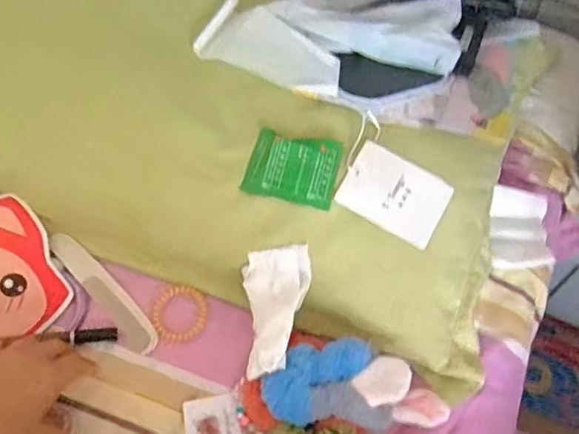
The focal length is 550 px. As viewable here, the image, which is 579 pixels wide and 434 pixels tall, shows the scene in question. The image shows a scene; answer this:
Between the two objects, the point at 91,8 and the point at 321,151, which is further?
the point at 91,8

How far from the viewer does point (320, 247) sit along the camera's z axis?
1.637 feet

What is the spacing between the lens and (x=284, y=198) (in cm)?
50.8

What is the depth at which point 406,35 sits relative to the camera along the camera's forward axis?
55.4cm

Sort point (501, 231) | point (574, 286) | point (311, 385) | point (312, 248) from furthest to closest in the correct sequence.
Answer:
point (574, 286) → point (501, 231) → point (312, 248) → point (311, 385)

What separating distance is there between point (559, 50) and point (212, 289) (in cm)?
52.9

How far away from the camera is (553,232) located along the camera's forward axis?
0.63 meters

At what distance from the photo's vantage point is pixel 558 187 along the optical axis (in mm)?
608

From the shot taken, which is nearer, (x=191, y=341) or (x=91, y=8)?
(x=191, y=341)

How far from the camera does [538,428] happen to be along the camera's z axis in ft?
2.63

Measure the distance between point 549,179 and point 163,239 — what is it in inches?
16.58

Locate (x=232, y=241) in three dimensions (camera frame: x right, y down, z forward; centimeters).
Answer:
(-5.4, 2.4, 52.5)

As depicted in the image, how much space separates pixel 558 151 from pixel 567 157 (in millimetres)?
12

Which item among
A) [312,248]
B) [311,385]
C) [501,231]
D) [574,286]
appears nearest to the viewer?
[311,385]

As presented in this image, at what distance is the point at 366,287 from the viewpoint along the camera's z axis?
0.49m

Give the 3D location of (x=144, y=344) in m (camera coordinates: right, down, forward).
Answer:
(-0.136, 0.120, 0.519)

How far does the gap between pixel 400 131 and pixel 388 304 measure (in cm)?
16.2

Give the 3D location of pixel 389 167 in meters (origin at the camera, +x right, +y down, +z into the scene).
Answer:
(0.092, -0.045, 0.508)

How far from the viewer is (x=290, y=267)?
497mm

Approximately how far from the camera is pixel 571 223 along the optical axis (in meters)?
0.62

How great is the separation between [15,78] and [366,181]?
0.36 metres

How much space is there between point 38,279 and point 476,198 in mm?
428

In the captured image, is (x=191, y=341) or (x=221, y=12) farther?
(x=221, y=12)
